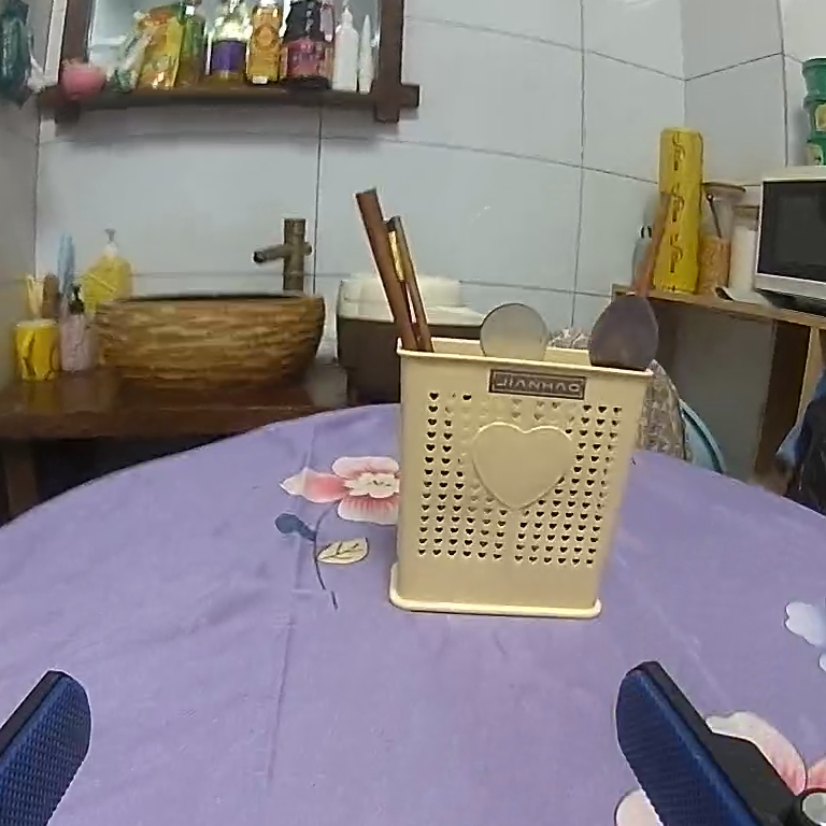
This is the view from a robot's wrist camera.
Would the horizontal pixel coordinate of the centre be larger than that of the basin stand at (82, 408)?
yes
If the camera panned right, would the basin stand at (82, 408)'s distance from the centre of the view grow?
yes
